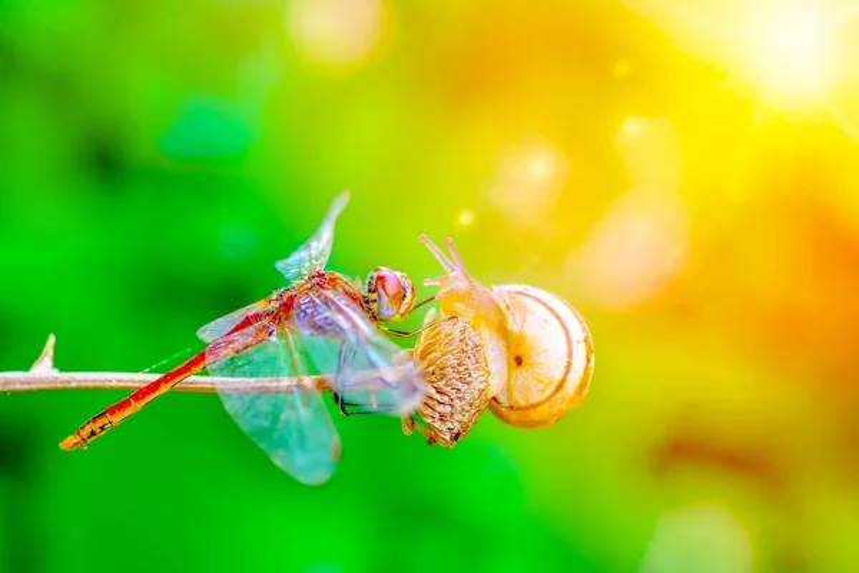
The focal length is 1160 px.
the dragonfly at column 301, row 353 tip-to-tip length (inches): 1.5
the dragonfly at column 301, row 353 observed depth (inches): 4.6
